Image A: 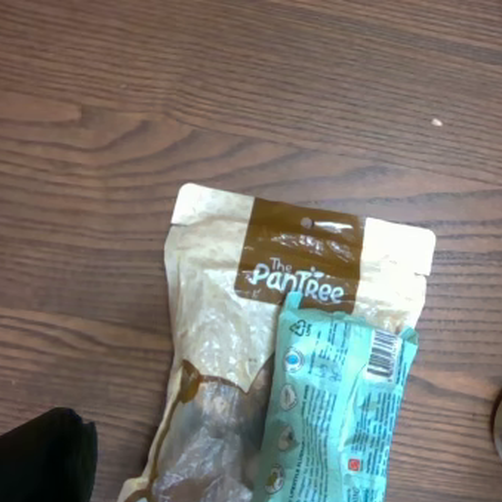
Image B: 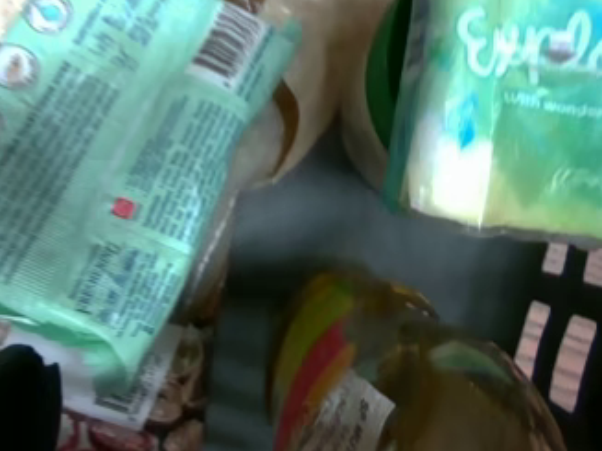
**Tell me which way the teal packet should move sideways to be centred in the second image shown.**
Right

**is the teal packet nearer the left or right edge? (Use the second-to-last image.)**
Right

